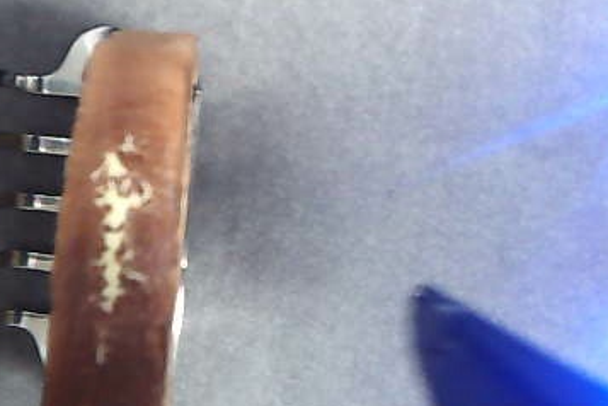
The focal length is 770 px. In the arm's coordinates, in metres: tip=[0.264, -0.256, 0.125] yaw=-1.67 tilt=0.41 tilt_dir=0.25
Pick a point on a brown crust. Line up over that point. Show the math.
Brown crust: at (114, 294)
Spot straight below the gripper: (202, 314)
Offset right in the picture ≈ -0.009 m
Offset up in the picture ≈ 0.007 m
Picture right, in the arm's axes = (cos(yaw), sin(yaw)) = (cos(-1.67), sin(-1.67)) = (-0.099, -0.995)
Picture up, in the arm's axes = (-sin(yaw), cos(yaw)) = (0.995, -0.099)
Move = offset right × picture right + offset up × picture up = -0.009 × (-0.099, -0.995) + 0.007 × (0.995, -0.099) = (0.008, 0.008) m
Target = tip + move = (0.264, -0.256) + (0.008, 0.008) = (0.272, -0.248) m
Length of the move = √(0.008² + 0.008²) = 0.011 m
Lined up already (within 0.02 m)? 0.011 < 0.02, so yes
